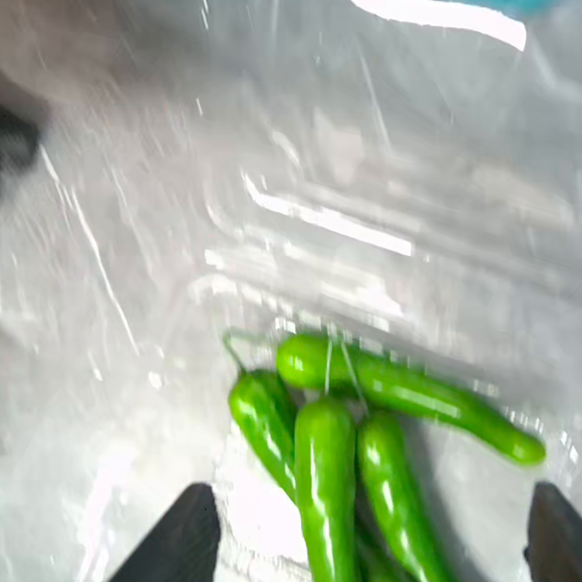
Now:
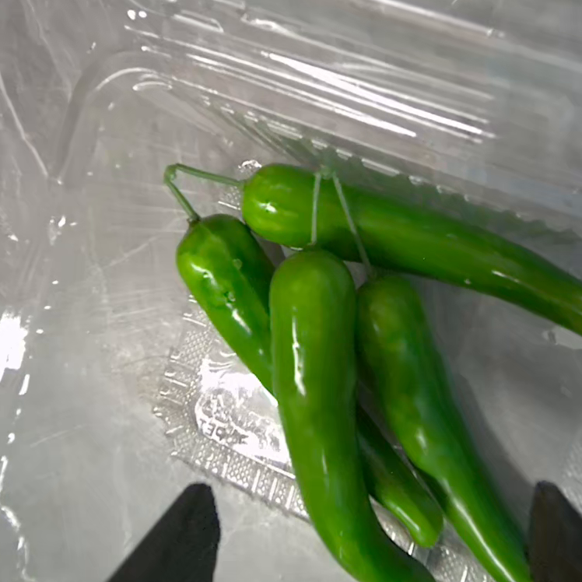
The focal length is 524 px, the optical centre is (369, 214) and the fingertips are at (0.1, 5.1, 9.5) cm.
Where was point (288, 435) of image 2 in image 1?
[305, 539]
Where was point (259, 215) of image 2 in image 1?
[288, 368]
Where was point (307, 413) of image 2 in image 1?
[320, 520]
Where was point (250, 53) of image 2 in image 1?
[289, 261]
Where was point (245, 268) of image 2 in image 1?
[277, 407]
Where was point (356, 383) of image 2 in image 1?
[356, 498]
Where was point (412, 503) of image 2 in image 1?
out of view
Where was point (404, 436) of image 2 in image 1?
[391, 539]
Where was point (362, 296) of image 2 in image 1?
[360, 430]
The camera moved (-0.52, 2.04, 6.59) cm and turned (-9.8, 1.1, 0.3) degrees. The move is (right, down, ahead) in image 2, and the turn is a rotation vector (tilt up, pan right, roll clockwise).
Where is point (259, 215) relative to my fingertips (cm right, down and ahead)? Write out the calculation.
Same point in image 1: (288, 368)
Lens distortion: small, but non-square pixels can throw off triangulation
Estimated depth ≈ 15.2 cm
Right of the camera = (x − centre x) × depth ÷ focal length = (259 − 369) × 15.2 ÷ 524 = -3.2 cm
Down from the camera = (y − centre y) × depth ÷ focal length = (215 − 214) × 15.2 ÷ 524 = 0.0 cm
Offset = (right, down, depth) − fingertips = (-3.2, 0.0, 15.2) − (0.1, 5.1, 9.5) = (-3.3, -5.1, 5.7) cm
Is that point where the fingertips would close? no
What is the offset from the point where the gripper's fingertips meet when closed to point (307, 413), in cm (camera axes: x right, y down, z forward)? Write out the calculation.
Same point in image 1: (320, 520)
Lens distortion: small
Without the rotation = (320, 520) rotated by (9.8, -1.1, -0.3) degrees = (315, 410)
Shift in x = 315 − 307 = 8 px, too small to triangulate
Estimated depth ≈ 13.6 cm
Right of the camera ≈ -1.6 cm
Down from the camera ≈ 4.8 cm
Offset = (right, down, depth) − fingertips = (-1.6, 4.8, 13.6) − (0.1, 5.1, 9.5) = (-1.7, -0.3, 4.1) cm
Is that point where the fingertips would close? no
